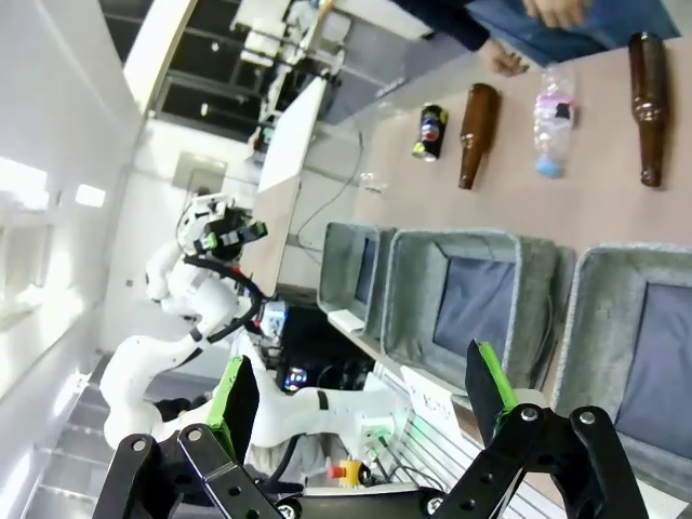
depth of the spot at pixel 542,32

The camera is 56 centimeters from the spot at pixel 542,32.

How far is the spot at pixel 39,451 from me, looking through this camera?

246 centimeters.

What's the distance to the spot at pixel 118,476 from the camera position?

Maybe 8 centimeters.

Which is the far one, the spot at pixel 58,155 or the spot at pixel 62,415?

The spot at pixel 62,415 lies farther out.

Checking: how far is the spot at pixel 77,85 from my camera right now?

Close to 255 centimeters.

Is the camera more than 200 centimeters away from the spot at pixel 97,131? (yes/no)

yes

how far the spot at pixel 39,451 from the spot at pixel 542,32

Estimated: 417 centimeters.

